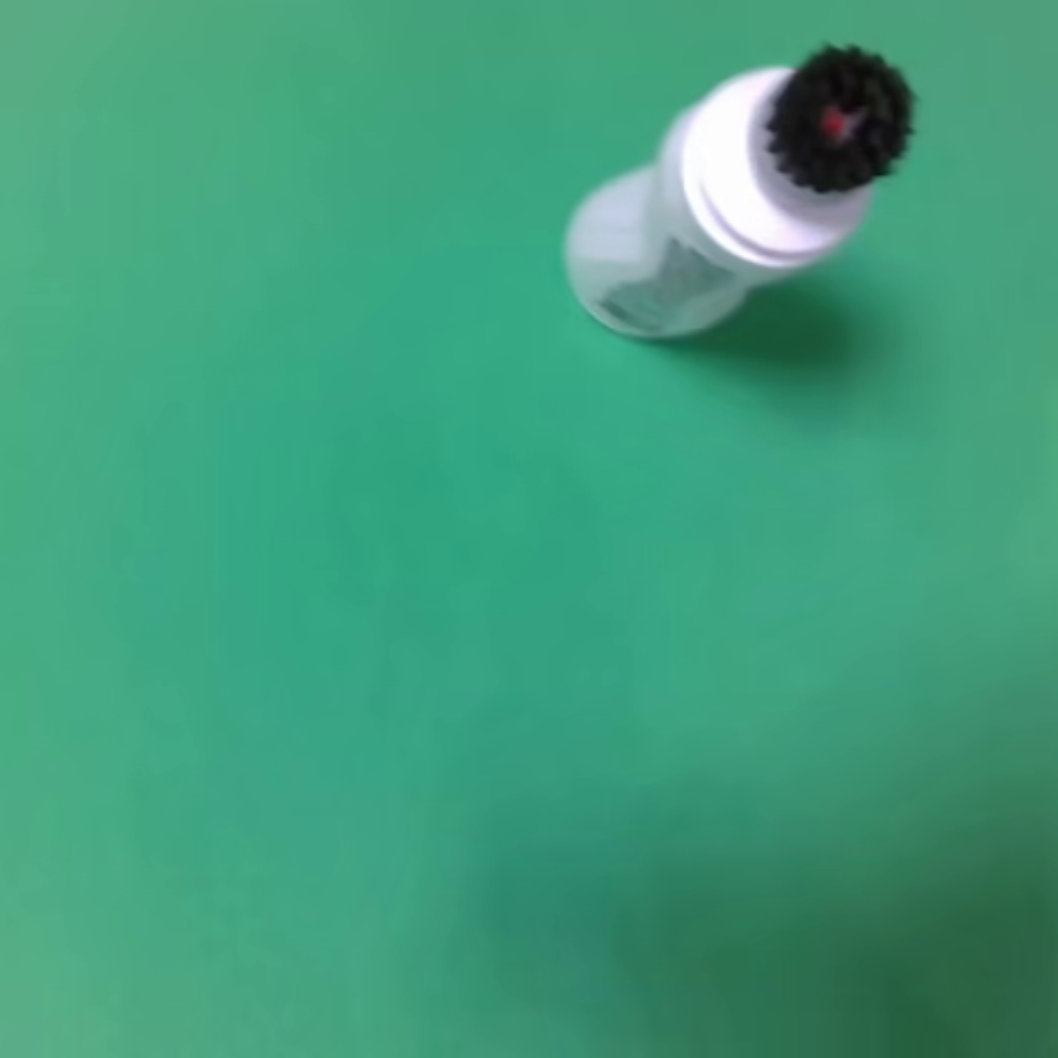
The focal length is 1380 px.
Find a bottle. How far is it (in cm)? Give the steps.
Location: (755, 190)
Endpoints: (685, 115), (802, 267)
Span in the image = √((802 − 685)² + (267 − 115)²) = 192 px
Physical span ≈ 4.0 cm
Distance from the camera = focal length × physical span ÷ span in the image = 1380 × 4.0 ÷ 192 = 28.8 cm
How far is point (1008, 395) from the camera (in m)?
0.421
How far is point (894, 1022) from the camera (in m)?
0.413
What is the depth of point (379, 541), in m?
0.393
